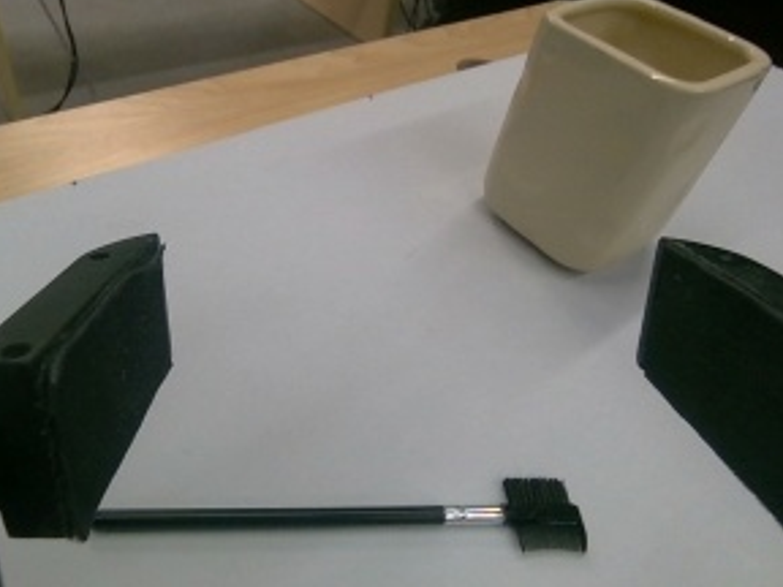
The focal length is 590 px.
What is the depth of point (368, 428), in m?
0.224
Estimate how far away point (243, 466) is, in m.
0.206
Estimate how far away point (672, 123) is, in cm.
22.9
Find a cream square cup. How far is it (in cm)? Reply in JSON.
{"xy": [618, 126], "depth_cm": 24.2}
